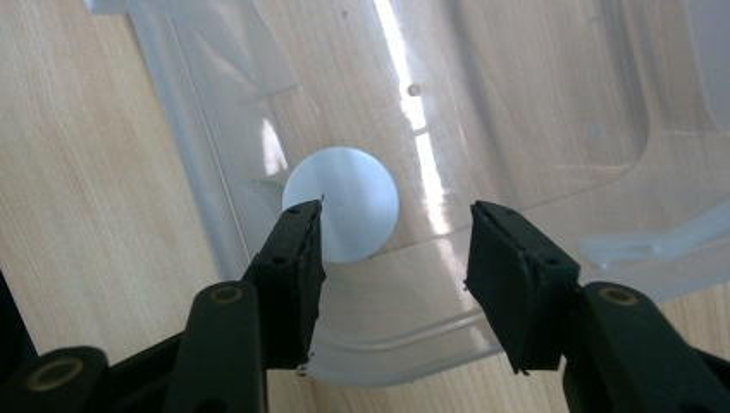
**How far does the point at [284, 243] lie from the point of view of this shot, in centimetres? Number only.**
8.1

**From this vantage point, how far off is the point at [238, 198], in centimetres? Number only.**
18.4

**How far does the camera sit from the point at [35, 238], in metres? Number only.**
0.182

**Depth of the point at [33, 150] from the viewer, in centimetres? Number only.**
17.8

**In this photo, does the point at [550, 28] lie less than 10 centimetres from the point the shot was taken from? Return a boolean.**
False

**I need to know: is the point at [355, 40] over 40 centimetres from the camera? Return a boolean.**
False

